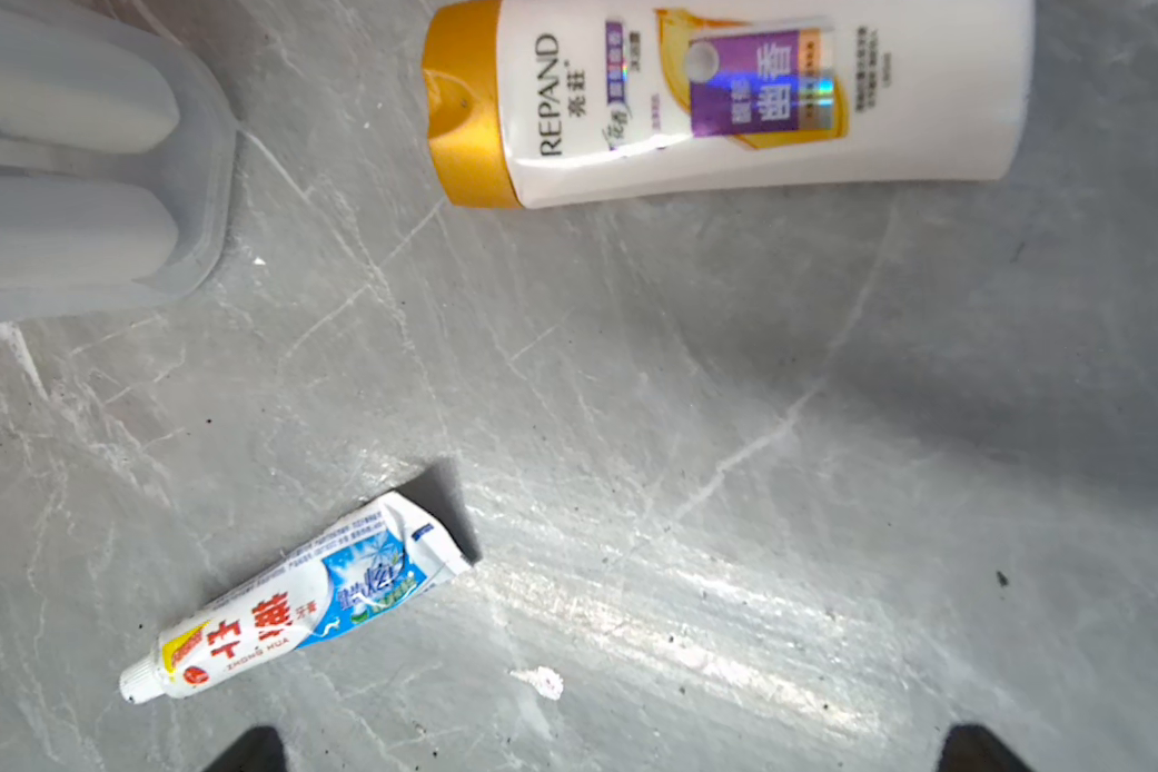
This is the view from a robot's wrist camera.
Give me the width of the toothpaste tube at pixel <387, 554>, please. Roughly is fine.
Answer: 2 centimetres
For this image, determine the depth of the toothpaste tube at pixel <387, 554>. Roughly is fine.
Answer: 19 centimetres
